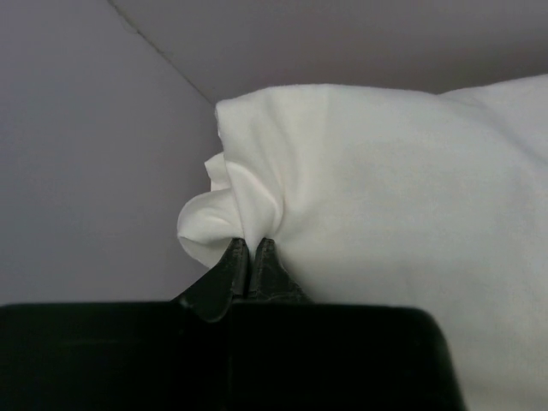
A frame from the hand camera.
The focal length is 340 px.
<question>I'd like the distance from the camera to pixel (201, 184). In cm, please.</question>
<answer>27.5 centimeters.</answer>
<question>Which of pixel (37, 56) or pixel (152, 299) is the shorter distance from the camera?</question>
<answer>Pixel (37, 56).</answer>
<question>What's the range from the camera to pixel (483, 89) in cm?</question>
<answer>16.4 centimeters.</answer>
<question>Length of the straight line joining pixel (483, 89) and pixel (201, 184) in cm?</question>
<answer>19.9 centimeters.</answer>
